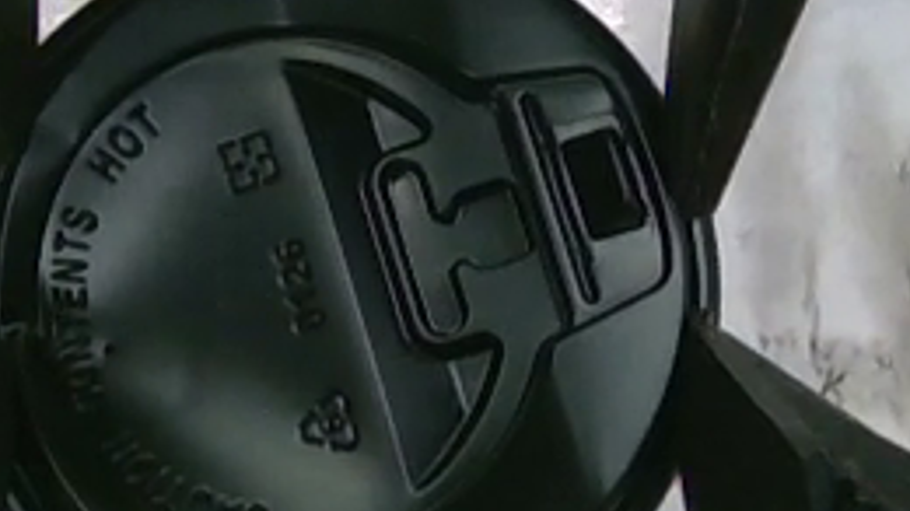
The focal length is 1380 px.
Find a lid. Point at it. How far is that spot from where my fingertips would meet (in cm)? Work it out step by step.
Where the fingertips would meet: pixel (338, 375), depth ≈ 14.9 cm
Lid: pixel (334, 246), depth ≈ 14.9 cm
Forward = object depth − fingertip depth = 14.9 − 14.9 = 0.0 cm
Right of the fingertips ≈ 0.0 cm
Down from the fingertips ≈ -1.4 cm
Straight-line distance = √(forward² + right² + down²) = √(0.0² + 0.0² + (-1.4)²) = 1.4 cm
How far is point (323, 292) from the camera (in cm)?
14.8
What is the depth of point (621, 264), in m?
0.15
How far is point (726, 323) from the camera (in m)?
0.27
